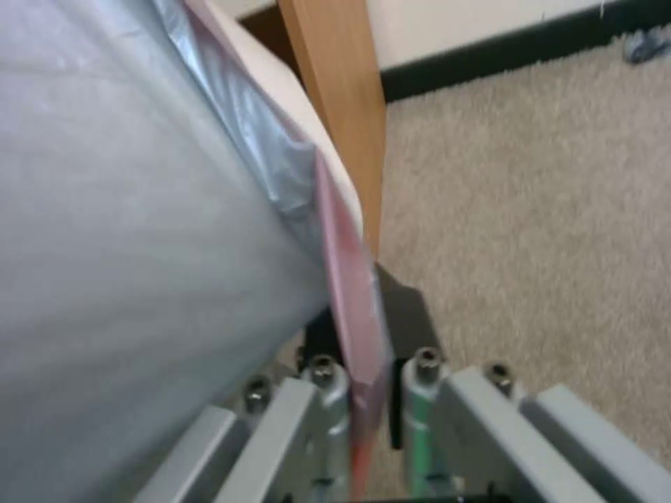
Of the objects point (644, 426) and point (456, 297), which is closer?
point (644, 426)

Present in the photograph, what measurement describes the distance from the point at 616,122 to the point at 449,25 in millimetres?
291

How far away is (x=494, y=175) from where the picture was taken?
0.514 metres

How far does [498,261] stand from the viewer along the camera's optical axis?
1.449ft

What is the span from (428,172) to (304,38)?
322 millimetres

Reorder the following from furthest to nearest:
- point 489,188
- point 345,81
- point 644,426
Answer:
1. point 489,188
2. point 345,81
3. point 644,426

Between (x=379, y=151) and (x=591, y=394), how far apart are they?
38.5 centimetres

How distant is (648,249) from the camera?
389mm

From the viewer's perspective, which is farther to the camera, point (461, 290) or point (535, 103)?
point (535, 103)

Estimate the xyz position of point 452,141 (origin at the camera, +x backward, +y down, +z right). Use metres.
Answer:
(-0.577, -0.140, 0.196)

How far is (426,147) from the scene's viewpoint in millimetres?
591

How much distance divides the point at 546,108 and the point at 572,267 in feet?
0.799

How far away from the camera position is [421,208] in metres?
0.525

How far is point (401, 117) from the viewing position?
0.656 metres

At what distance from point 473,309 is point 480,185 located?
168 millimetres

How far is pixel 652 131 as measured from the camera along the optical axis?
1.535 feet

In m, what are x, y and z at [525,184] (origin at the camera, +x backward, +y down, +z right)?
(-0.490, -0.073, 0.272)

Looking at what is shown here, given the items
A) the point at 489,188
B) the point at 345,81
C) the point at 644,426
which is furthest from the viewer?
the point at 489,188

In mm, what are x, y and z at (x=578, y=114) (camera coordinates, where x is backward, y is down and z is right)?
(-524, -159, 375)

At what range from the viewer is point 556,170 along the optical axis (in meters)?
0.484

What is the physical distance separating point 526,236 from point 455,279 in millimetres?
104

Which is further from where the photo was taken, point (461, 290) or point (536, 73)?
point (536, 73)

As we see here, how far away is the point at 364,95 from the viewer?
50.4cm
